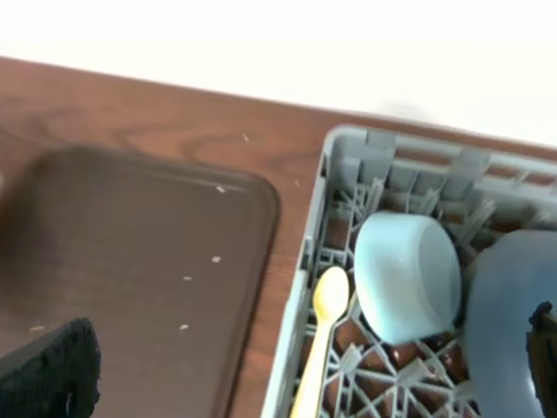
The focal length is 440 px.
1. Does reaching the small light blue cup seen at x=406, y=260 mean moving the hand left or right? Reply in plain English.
Right, judging by the image.
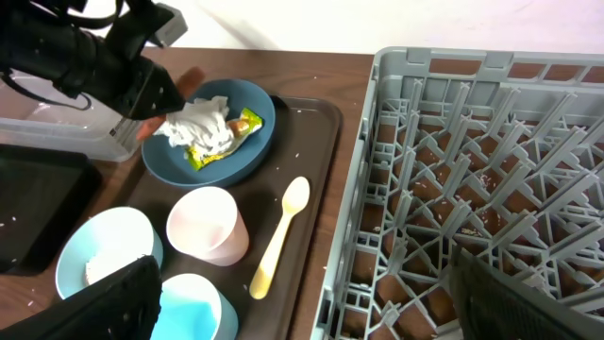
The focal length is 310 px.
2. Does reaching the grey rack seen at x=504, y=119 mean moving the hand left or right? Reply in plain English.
Right, judging by the image.
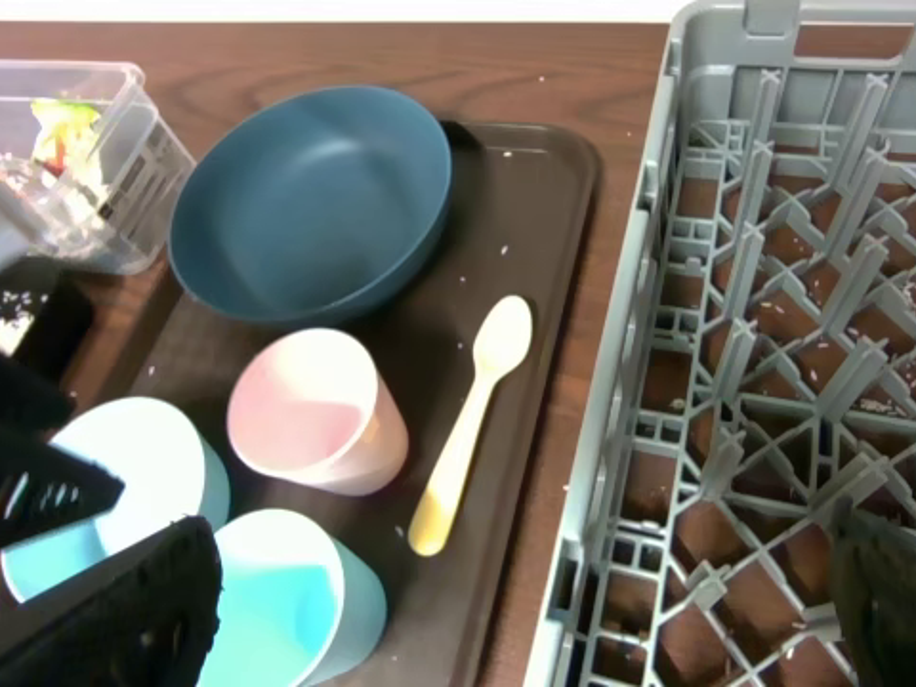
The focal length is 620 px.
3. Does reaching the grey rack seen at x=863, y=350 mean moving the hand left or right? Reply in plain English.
Right, judging by the image.
